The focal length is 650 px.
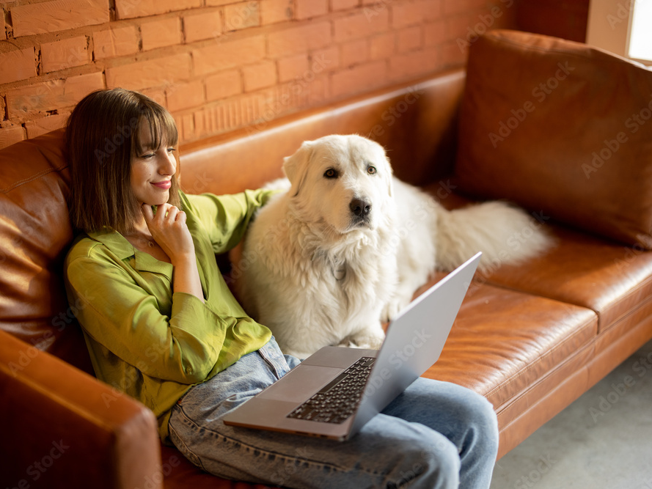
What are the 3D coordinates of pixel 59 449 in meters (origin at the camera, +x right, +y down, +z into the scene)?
(-0.47, 0.36, 1.15)

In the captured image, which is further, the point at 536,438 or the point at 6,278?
the point at 536,438

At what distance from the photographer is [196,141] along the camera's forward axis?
87.5 inches

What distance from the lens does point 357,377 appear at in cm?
151

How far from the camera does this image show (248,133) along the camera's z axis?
2.31 meters

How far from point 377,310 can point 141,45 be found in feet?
3.82

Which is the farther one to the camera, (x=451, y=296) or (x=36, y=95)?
(x=36, y=95)

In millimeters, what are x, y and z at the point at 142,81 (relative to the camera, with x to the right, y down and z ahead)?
(-617, -548, 2203)

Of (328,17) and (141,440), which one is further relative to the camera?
(328,17)

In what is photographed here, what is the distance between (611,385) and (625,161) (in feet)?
2.89

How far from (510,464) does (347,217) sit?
3.53ft

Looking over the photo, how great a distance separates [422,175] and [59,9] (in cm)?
167

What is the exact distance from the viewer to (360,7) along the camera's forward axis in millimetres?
2843

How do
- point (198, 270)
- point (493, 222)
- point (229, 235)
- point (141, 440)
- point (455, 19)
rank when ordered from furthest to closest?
point (455, 19), point (493, 222), point (229, 235), point (198, 270), point (141, 440)

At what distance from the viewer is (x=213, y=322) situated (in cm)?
153

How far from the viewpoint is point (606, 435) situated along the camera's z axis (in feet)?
7.58

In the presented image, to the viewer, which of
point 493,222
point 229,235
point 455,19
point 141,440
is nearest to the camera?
point 141,440

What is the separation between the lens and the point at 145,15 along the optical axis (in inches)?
84.3

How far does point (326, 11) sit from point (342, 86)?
1.08 ft

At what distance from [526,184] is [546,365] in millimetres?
944

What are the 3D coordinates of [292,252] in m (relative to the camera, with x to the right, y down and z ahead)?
(-0.10, 0.02, 1.89)

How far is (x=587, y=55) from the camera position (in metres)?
2.53

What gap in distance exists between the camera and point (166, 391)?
1.48 metres
